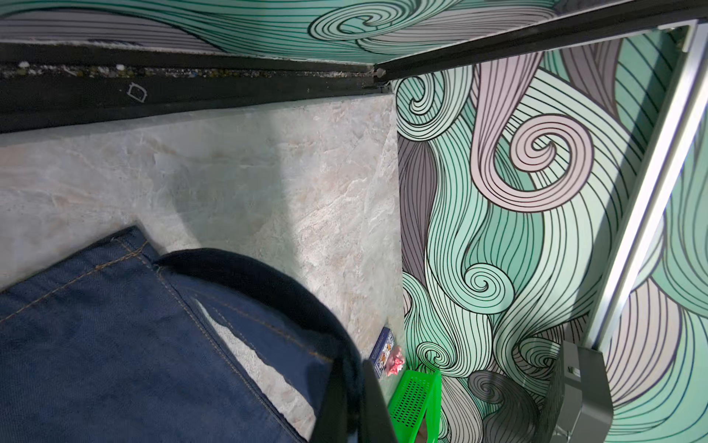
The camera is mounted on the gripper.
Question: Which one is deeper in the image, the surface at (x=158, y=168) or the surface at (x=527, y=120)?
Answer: surface at (x=527, y=120)

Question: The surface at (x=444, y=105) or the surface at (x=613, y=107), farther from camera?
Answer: surface at (x=444, y=105)

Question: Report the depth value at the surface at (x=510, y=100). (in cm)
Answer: 41.9

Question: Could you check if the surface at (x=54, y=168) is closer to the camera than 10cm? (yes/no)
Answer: No.

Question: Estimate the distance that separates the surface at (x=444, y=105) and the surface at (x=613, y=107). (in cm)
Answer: 23.7

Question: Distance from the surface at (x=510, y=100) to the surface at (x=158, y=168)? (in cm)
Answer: 50.4

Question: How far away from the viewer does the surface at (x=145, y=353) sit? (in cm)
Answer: 19.8

